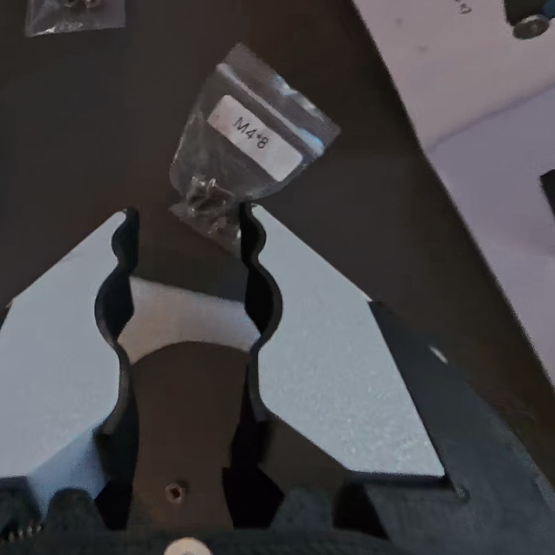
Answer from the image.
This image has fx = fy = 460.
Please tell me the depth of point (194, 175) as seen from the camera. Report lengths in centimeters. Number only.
15.2
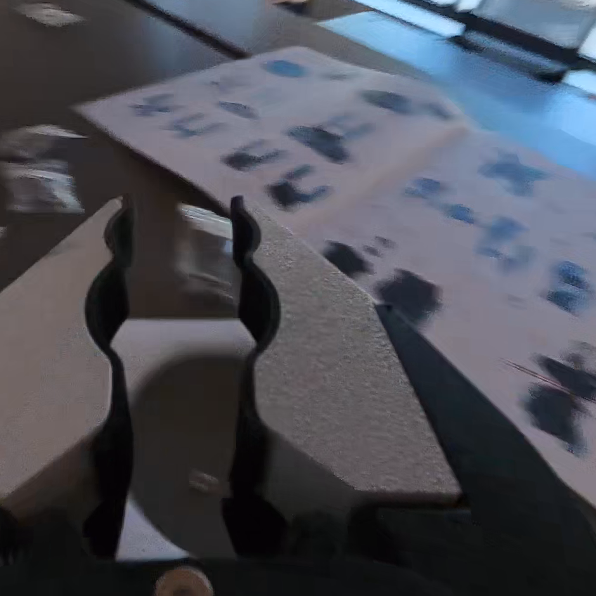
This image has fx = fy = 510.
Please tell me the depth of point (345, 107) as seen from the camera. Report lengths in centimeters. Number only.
43.3
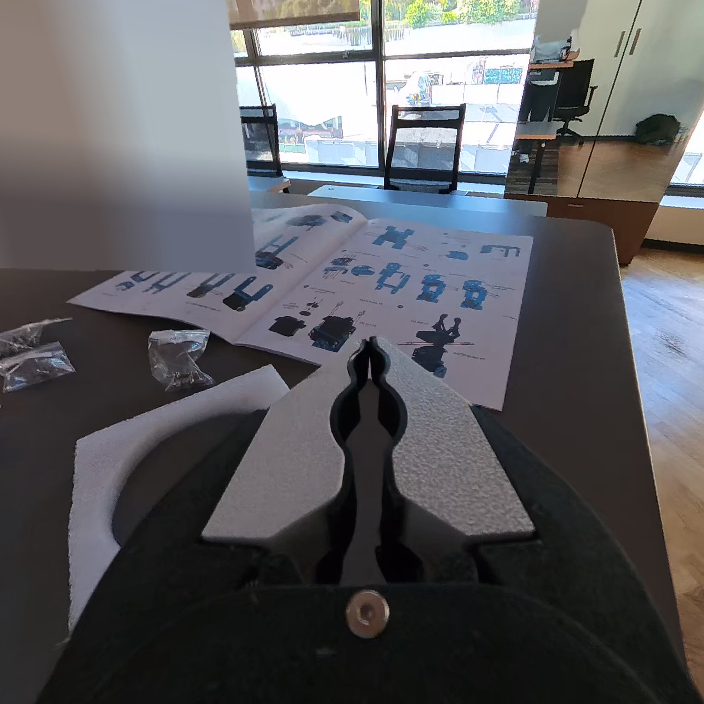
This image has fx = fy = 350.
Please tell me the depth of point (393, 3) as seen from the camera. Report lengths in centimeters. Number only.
273.6
